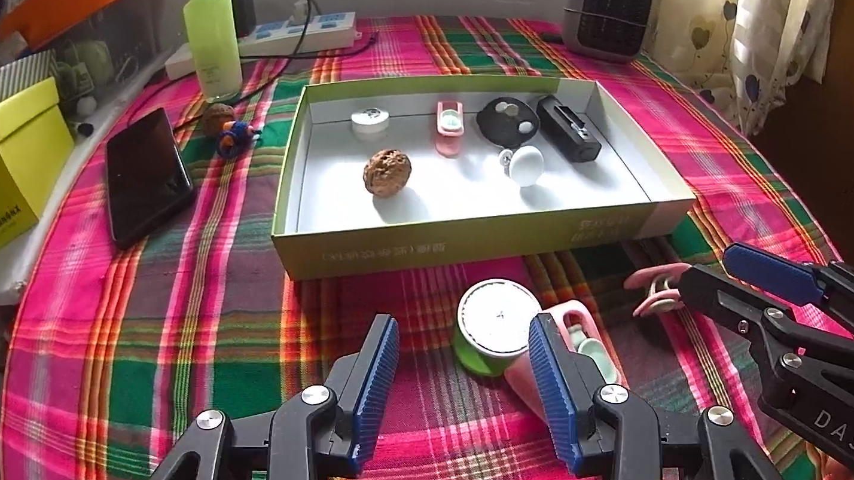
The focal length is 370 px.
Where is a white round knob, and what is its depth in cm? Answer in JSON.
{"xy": [526, 165], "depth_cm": 22.3}
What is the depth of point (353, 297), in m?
0.173
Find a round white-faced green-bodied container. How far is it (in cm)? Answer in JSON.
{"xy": [497, 324], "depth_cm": 13.8}
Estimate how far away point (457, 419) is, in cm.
14.1
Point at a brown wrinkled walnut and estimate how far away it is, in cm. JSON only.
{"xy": [387, 172], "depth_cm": 20.3}
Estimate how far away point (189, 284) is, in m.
0.165
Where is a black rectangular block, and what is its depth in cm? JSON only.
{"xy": [568, 127], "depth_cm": 25.7}
